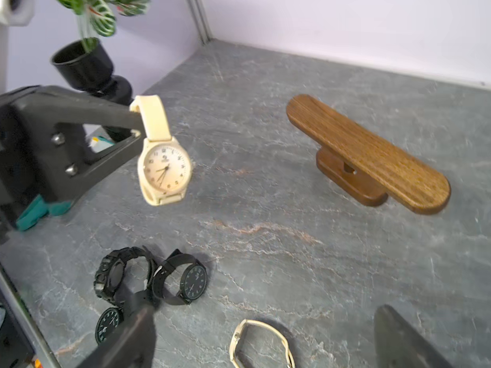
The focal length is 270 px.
Robot, how far forward along the gripper's axis is the thin watch seen at (262, 356) from your fingertips? Reply in plain English.
Answer: Approx. 11.8 cm.
Lateral shift needed to align the end effector with the thin watch seen at (262, 356)? Reply in plain English.
Answer: About 0.1 cm left, I think.
